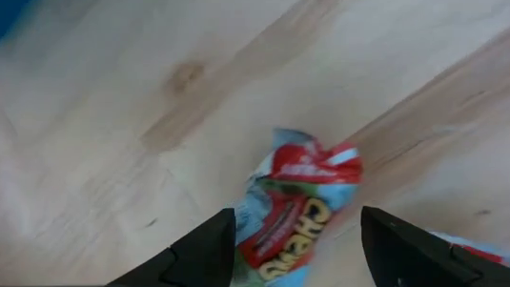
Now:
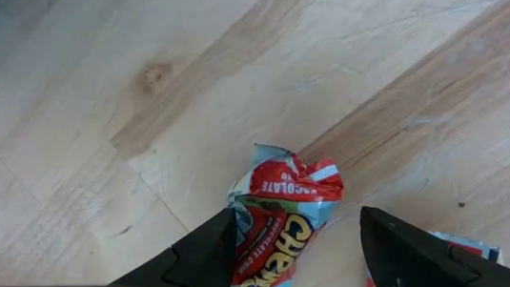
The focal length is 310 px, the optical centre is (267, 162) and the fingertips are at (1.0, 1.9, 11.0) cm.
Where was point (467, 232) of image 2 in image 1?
[490, 239]
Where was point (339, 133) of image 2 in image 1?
[364, 137]
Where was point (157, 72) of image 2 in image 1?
[190, 72]
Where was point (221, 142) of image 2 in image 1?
[249, 140]
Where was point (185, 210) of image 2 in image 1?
[211, 204]
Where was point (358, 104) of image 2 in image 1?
[385, 109]
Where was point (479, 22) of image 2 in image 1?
out of view
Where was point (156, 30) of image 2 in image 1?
[191, 32]
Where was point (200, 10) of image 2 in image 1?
[235, 13]
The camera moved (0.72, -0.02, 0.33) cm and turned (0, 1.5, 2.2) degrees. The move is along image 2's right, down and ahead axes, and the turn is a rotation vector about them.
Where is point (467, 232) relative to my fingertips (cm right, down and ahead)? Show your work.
Match in image 1: (490, 239)
Lens distortion: small
Corrected for the turn = (490, 239) rotated by (0, -1.5, -2.2) degrees = (481, 229)
Shift in x = 481 - 467 = 14 px
Pixels from centre = 481 - 267 = 214 px
Depth = (focal length · move right - pixels from centre · move ahead) / shift = (310 · 0.72 - 214 · 0.33) / 14 = (223.2 - 70.62) / 14 = 152.58 / 14 = 10.9 cm
Right of the camera = (x - centre x) · depth / focal length = (467 - 267) · 10.9 / 310 = 7.0 cm
Down from the camera = (y - centre y) · depth / focal length = (232 - 162) · 10.9 / 310 = 2.5 cm
Offset = (right, down, depth) - fingertips = (7.0, 2.5, 10.9) - (1.0, 1.9, 11.0) = (6.0, 0.6, -0.1) cm
Between the fingers? no
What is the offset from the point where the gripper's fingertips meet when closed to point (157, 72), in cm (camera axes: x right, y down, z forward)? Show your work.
Match in image 1: (190, 72)
Lens distortion: small
Corrected for the turn = (190, 72) rotated by (0, -1.5, -2.2) degrees = (178, 75)
Shift in x = 178 - 157 = 21 px
Pixels from centre = 178 - 267 = -89 px
Depth = (focal length · move right - pixels from centre · move ahead) / shift = (310 · 0.72 - (-89) · 0.33) / 21 = (223.2 - (-29.37)) / 21 = 252.57 / 21 = 12.0 cm
Right of the camera = (x - centre x) · depth / focal length = (157 - 267) · 12.0 / 310 = -4.3 cm
Down from the camera = (y - centre y) · depth / focal length = (72 - 162) · 12.0 / 310 = -3.5 cm
Offset = (right, down, depth) - fingertips = (-4.3, -3.5, 12.0) - (1.0, 1.9, 11.0) = (-5.3, -5.4, 1.0) cm
Between the fingers? no
